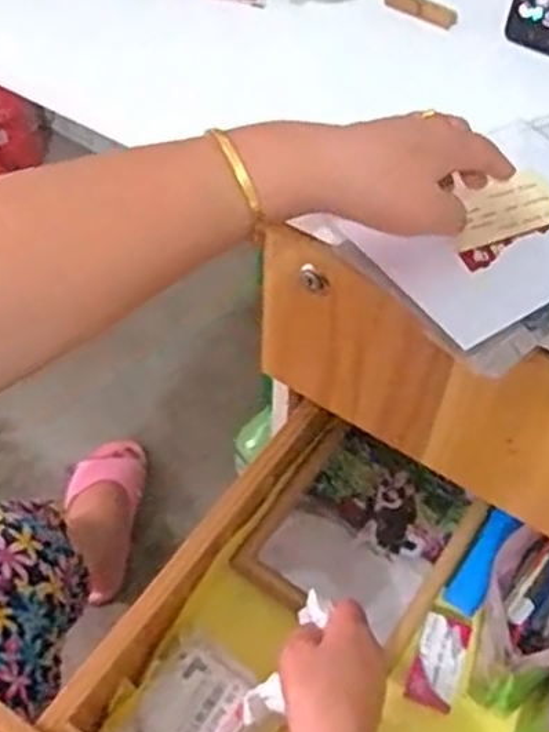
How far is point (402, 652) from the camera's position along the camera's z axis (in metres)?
0.650

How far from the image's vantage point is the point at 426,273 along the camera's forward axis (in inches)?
18.80

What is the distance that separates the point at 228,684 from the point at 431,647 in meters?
0.163

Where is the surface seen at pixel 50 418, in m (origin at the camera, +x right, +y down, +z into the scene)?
(-0.328, 0.077, 1.254)

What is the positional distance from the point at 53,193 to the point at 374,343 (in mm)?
251

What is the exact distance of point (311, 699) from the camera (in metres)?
0.510

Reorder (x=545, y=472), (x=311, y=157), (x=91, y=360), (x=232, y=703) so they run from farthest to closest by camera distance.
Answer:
(x=91, y=360) > (x=232, y=703) > (x=545, y=472) > (x=311, y=157)

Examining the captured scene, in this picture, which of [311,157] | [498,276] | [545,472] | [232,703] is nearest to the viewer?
[311,157]

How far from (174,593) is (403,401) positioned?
0.707ft

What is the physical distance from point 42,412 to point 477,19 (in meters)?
0.849

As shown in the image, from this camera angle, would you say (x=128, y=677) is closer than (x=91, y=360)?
Yes

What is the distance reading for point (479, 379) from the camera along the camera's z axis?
0.510 m

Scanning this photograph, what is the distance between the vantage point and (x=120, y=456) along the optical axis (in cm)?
123.8

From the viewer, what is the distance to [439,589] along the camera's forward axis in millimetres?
672

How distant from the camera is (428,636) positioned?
65.5 centimetres

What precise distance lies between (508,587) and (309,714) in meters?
0.211

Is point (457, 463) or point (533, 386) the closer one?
point (533, 386)

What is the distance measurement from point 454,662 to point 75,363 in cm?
77.1

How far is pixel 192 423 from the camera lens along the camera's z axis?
1.367 metres

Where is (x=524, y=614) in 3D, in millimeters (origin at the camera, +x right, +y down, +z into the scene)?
(192, 191, 625)

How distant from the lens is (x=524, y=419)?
506 mm

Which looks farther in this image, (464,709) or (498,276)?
(464,709)

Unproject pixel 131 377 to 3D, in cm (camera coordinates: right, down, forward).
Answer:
(-21.6, 1.6, 129.0)
